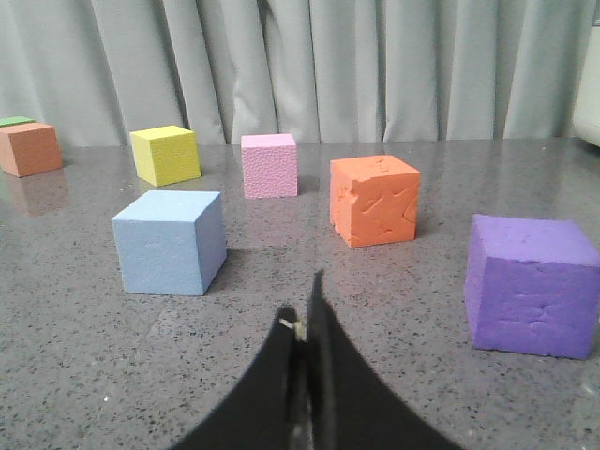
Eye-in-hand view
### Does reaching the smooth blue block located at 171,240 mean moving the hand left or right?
left

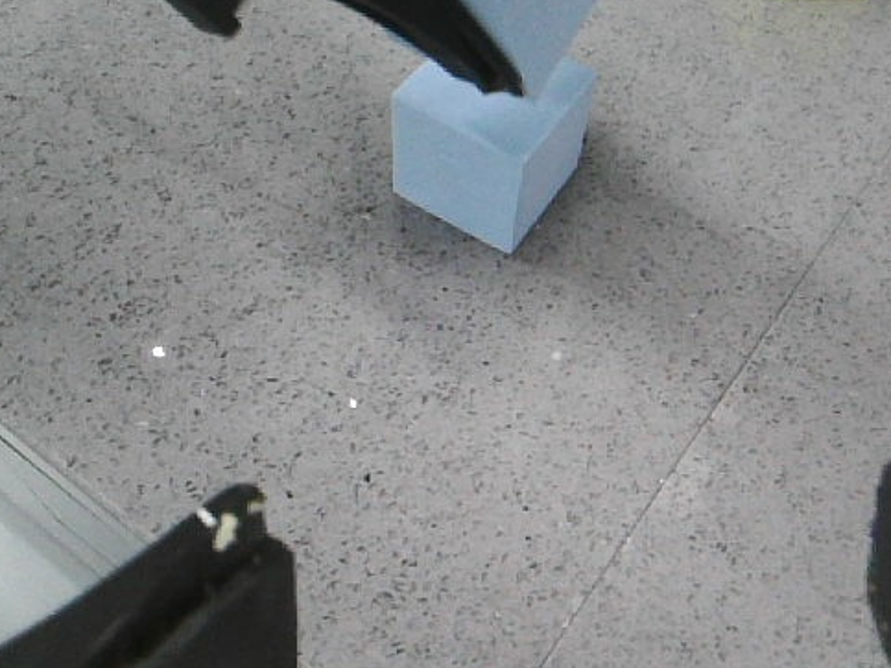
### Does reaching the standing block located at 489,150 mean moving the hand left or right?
left

